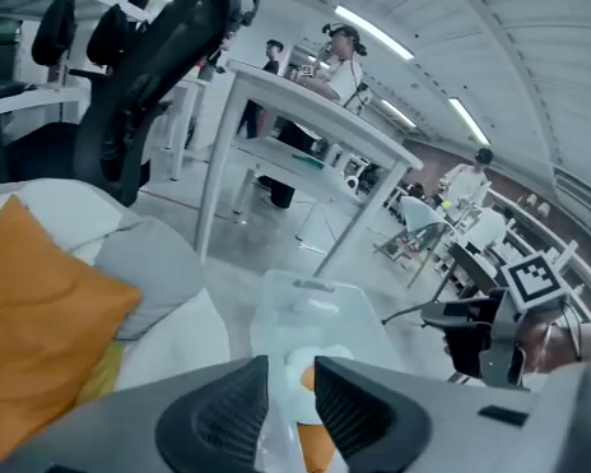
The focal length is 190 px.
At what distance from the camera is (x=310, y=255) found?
1.38 m

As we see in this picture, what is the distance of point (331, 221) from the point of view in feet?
7.19

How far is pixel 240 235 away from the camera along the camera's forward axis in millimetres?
1193

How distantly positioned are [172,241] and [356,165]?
13.462 feet

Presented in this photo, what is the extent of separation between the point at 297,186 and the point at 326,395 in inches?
22.64

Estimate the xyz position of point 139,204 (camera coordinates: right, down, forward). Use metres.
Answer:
(-0.943, -0.221, 0.982)

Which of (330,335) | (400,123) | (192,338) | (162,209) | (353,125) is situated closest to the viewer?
(192,338)

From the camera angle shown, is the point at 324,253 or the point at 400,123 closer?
the point at 324,253

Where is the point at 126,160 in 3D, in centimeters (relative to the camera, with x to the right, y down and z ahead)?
(-47.8, -23.6, 43.4)

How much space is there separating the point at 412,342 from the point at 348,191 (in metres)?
1.14

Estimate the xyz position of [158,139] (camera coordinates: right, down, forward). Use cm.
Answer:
(-153.7, -115.4, 183.7)

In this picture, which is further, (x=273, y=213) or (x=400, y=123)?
(x=400, y=123)

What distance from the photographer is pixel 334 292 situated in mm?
735

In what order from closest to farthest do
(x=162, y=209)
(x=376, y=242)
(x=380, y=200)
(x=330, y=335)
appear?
(x=380, y=200)
(x=330, y=335)
(x=162, y=209)
(x=376, y=242)

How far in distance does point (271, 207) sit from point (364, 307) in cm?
127.8

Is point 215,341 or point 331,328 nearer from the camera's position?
point 215,341

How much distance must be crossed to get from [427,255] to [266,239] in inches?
59.91

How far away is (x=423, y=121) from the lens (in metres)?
4.40

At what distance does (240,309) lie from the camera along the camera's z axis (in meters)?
0.76

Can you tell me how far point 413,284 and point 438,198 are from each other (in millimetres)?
997

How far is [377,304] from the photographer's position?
1.27 m

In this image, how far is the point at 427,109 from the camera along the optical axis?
3.71 meters

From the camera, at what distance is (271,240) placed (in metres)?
1.31
